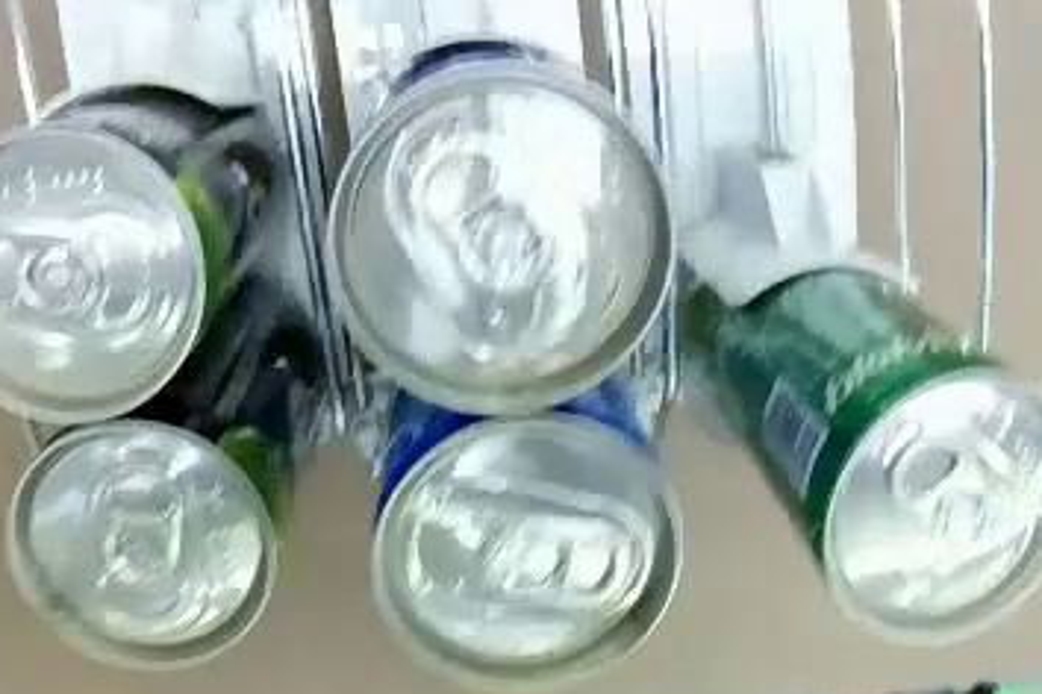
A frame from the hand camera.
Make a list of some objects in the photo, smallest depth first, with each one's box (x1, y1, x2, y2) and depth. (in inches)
- blue soda can: [327, 38, 674, 415]; 6.0 in
- blue soda can: [371, 382, 683, 691]; 6.9 in
- green soda can: [9, 276, 324, 668]; 7.7 in

